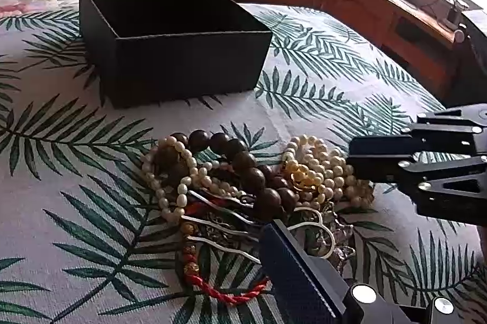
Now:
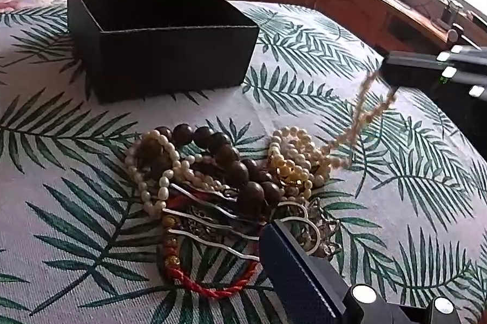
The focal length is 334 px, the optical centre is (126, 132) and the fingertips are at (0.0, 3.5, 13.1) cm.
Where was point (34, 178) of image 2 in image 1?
[51, 185]
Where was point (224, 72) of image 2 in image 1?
[237, 77]
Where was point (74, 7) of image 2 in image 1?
[86, 12]
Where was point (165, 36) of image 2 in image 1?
[180, 42]
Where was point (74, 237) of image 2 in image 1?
[93, 245]
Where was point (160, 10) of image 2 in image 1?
[173, 14]
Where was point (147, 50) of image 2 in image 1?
[163, 56]
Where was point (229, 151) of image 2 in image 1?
[246, 158]
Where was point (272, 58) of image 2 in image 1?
[284, 62]
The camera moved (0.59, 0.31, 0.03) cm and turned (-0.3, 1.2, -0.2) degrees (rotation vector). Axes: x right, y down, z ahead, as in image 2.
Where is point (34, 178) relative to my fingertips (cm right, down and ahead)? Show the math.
Same point in image 1: (51, 185)
Lens distortion: small
With the camera's turn undone = (51, 185) rotated by (0.3, -1.2, 0.2) degrees = (43, 183)
Parallax in x = 43 - 34 = 9 px, too small to triangulate
Depth by eye ≈ 18.2 cm
Right of the camera = (x - centre x) * depth / focal length = (34 - 126) * 18.2 / 334 = -5.0 cm
Down from the camera = (y - centre y) * depth / focal length = (178 - 132) * 18.2 / 334 = 2.5 cm
Offset = (right, down, depth) - fingertips = (-5.0, 2.5, 18.2) - (0.0, 3.5, 13.1) = (-5.0, -1.0, 5.1) cm
Is that point where the fingertips would close? no
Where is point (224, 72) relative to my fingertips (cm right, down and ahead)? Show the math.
Same point in image 1: (237, 77)
Lens distortion: small
With the camera's turn undone = (237, 77) rotated by (0.3, -1.2, 0.2) degrees = (230, 76)
Parallax in x = 230 - 224 = 6 px, too small to triangulate
Depth by eye ≈ 25.1 cm
Right of the camera ≈ 7.7 cm
Down from the camera ≈ -4.7 cm
Offset = (right, down, depth) - fingertips = (7.7, -4.7, 25.1) - (0.0, 3.5, 13.1) = (7.7, -8.2, 12.0) cm
Is that point where the fingertips would close? no
